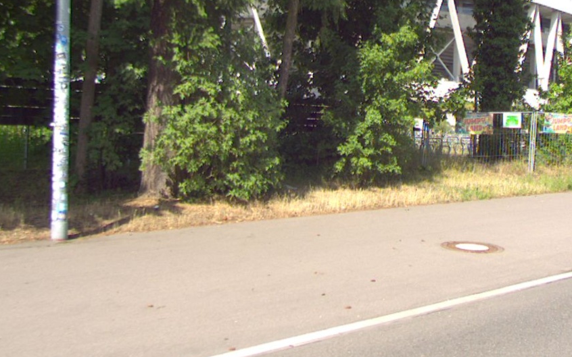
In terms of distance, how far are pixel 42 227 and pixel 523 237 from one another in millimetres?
6841

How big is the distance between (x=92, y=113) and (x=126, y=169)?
151 cm

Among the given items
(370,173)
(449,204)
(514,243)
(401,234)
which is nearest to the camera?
(514,243)

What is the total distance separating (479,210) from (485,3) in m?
11.7

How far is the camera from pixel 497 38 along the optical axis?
21211 mm

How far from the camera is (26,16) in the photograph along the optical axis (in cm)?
1218

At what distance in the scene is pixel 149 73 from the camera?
11.4m

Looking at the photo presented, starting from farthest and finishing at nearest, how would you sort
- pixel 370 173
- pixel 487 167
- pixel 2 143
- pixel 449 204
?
pixel 487 167
pixel 2 143
pixel 370 173
pixel 449 204

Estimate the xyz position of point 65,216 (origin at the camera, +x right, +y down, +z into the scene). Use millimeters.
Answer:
(-3256, 530, 10125)

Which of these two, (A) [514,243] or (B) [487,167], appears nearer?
(A) [514,243]

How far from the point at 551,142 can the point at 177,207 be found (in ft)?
52.0

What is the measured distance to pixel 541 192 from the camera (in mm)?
16335

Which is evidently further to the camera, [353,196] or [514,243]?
[353,196]

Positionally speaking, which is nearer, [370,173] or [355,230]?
[355,230]

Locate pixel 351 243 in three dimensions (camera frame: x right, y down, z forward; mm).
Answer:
(891, 841, 9133)

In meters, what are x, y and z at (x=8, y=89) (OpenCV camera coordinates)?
(-5.16, -1.61, 12.67)

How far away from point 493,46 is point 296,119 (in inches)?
307

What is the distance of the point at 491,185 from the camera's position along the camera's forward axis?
16.0 m

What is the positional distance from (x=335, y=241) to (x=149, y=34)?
454 cm

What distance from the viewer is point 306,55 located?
17.3 metres

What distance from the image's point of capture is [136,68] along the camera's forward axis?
11475 millimetres

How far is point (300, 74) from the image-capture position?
60.5 feet

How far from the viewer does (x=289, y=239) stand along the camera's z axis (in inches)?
364
